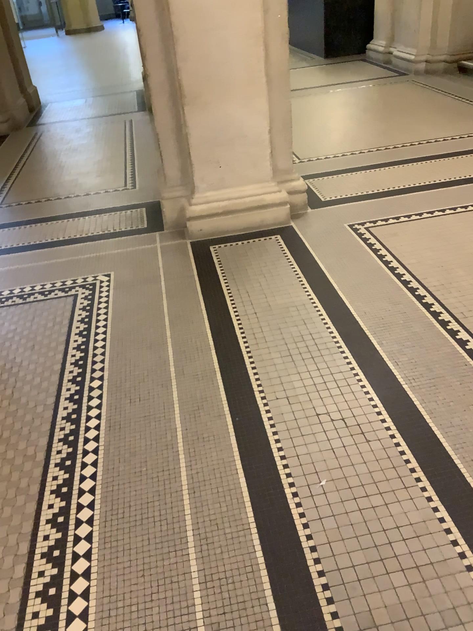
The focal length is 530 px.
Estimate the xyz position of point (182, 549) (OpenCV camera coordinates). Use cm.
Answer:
(-16, 74, 162)

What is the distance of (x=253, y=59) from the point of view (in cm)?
310

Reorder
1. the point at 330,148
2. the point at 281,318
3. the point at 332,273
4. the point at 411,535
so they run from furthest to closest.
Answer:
the point at 330,148, the point at 332,273, the point at 281,318, the point at 411,535

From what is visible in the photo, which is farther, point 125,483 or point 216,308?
point 216,308

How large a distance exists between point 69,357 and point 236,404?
2.98 feet

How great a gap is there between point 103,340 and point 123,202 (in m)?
1.92

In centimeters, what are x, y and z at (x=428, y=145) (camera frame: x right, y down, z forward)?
(171, -145, 466)

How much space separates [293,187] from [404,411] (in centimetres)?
205

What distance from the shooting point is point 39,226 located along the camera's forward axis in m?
4.01

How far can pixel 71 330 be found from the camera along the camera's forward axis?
2.74m

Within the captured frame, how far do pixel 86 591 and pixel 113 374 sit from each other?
1.02m

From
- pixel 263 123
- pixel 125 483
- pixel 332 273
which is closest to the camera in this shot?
pixel 125 483

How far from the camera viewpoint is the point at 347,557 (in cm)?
155

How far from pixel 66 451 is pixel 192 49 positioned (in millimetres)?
2324

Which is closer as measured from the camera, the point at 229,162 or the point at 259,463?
the point at 259,463

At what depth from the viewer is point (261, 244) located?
341cm

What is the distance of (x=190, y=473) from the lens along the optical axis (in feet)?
6.16

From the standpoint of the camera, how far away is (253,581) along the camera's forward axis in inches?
59.4

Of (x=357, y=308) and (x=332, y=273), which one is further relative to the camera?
(x=332, y=273)

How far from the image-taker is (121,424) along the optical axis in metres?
2.13

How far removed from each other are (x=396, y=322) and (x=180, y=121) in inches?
74.9

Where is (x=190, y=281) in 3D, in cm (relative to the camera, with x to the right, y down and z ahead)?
(-27, -16, 306)

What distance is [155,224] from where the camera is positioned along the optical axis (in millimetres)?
3801
